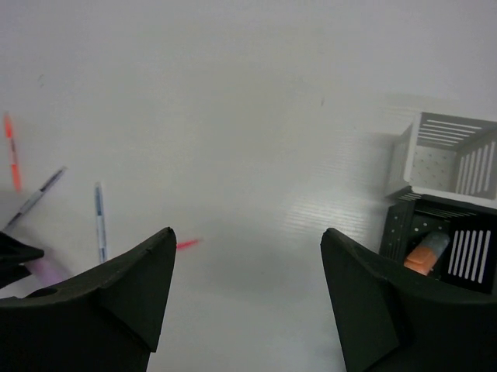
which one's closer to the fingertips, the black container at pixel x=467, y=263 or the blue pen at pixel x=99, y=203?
The black container.
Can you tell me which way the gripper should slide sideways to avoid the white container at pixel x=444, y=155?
Left.
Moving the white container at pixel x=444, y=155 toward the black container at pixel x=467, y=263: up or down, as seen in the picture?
Down.
